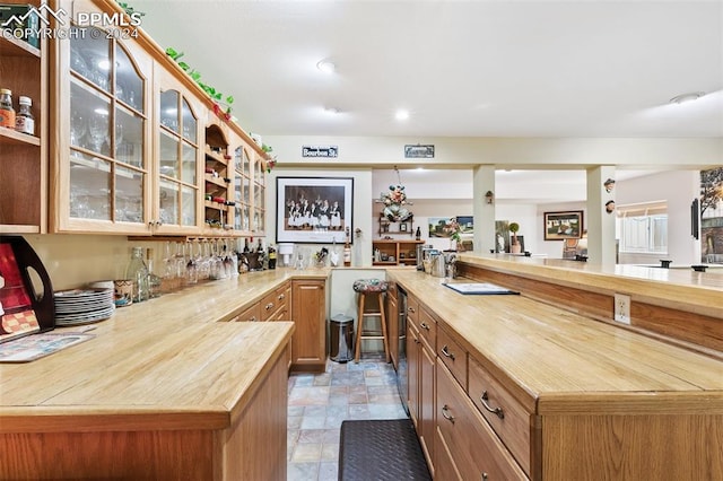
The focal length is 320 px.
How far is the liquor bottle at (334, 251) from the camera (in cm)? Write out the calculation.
Edges: (334, 235), (334, 267)
Actual size ≈ 39.3 cm
Size in the image = 267 - 235 = 32 px
Distance from the camera = focal length × actual size / size in the image = 320 × 39.3 / 32 = 393.0 cm
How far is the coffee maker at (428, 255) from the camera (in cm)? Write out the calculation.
Edges: (424, 243), (424, 270)
Actual size ≈ 31.2 cm
Size in the image = 270 - 243 = 27 px
Distance from the camera = focal length × actual size / size in the image = 320 × 31.2 / 27 = 369.8 cm
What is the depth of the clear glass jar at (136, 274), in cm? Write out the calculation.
Edges: (135, 247), (140, 301)
Actual size ≈ 31.8 cm
Size in the image = √((140 - 135)² + (301 - 247)²) = 54 px
Distance from the camera = focal length × actual size / size in the image = 320 × 31.8 / 54 = 188.4 cm
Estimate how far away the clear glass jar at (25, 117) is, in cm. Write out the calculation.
Edges: (25, 95), (25, 133)
Actual size ≈ 11.8 cm
Size in the image = 133 - 95 = 38 px
Distance from the camera = focal length × actual size / size in the image = 320 × 11.8 / 38 = 99.4 cm
